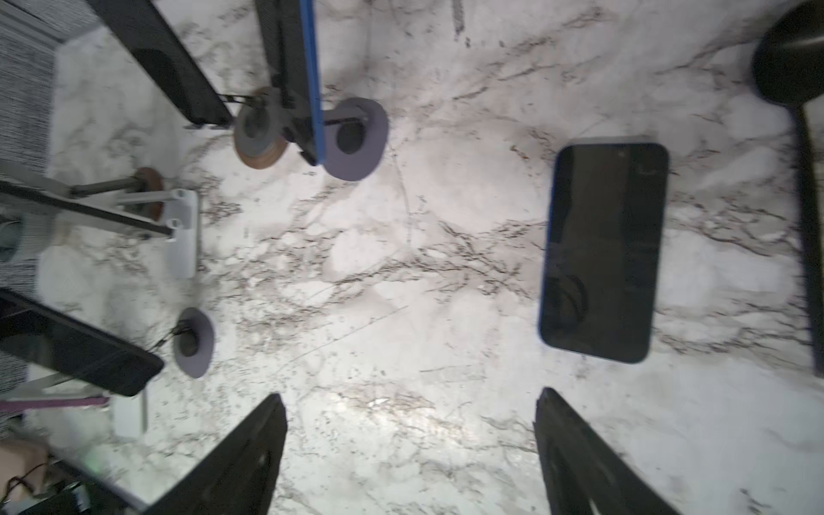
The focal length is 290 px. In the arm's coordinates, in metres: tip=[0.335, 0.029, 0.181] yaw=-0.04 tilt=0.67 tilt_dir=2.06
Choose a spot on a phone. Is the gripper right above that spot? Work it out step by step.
Phone: pixel (607, 202)
Going straight down, the gripper lands at: (467, 327)
Gap right in the picture: about 0.104 m
Gap up in the picture: about 0.091 m
Picture right, in the arm's axes = (cos(yaw), sin(yaw)) = (cos(-0.04), sin(-0.04)) = (0.999, -0.040)
Picture up, in the arm's axes = (-sin(yaw), cos(yaw)) = (0.040, 0.999)
Move = gap right * picture right + gap up * picture up = 0.104 * (0.999, -0.040) + 0.091 * (0.040, 0.999) = (0.108, 0.087) m
Goal = tip + move = (0.335, 0.029) + (0.108, 0.087) = (0.443, 0.116) m
Distance to move = sqrt(0.108^2 + 0.087^2) = 0.139 m
Lined up (within 0.02 m)? 0.139 >= 0.02, so no
